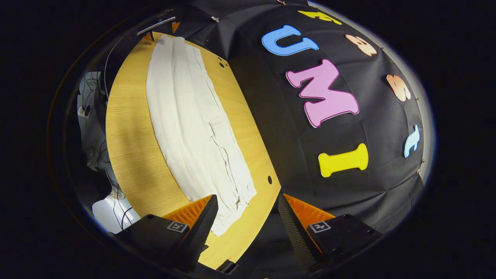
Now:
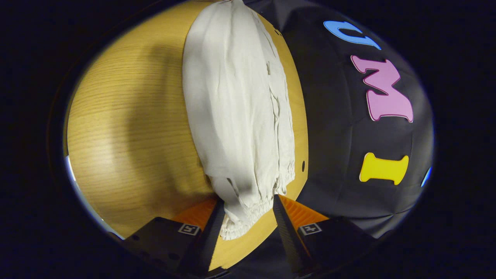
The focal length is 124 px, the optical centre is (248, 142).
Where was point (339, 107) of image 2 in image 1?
[285, 125]
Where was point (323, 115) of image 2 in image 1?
[274, 135]
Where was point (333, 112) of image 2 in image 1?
[280, 131]
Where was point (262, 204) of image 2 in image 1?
[231, 213]
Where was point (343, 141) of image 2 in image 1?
[296, 151]
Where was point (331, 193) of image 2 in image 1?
[305, 192]
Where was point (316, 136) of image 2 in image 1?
[274, 153]
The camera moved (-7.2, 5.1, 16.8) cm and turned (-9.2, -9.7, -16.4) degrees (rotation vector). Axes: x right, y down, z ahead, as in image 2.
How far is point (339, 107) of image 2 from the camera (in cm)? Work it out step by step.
Match in image 1: (285, 125)
Lens distortion: too large to triangulate
Depth by eye ≈ 44.4 cm
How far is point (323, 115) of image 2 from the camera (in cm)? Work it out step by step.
Match in image 1: (274, 135)
Lens distortion: too large to triangulate
Depth by eye ≈ 51.6 cm
